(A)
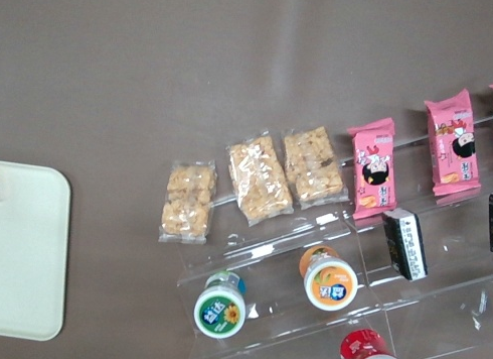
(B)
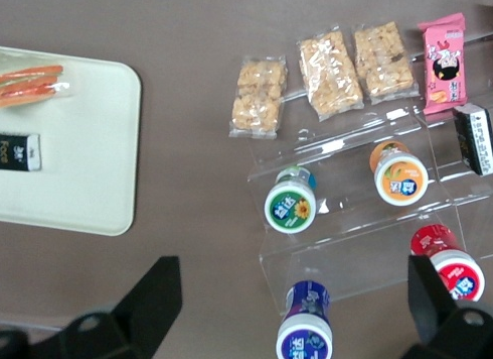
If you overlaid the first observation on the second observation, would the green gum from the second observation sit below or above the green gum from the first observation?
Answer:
above
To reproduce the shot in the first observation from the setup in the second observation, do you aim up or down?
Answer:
up
